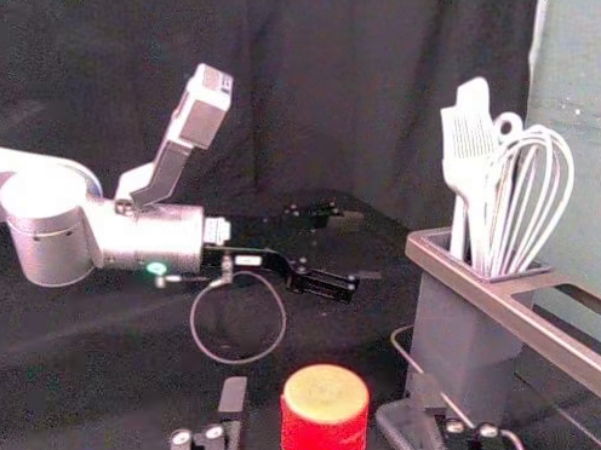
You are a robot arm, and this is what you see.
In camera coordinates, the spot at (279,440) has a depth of 35.2 cm.
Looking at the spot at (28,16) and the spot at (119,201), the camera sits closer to the spot at (119,201).
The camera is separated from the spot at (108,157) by 77.3 cm.
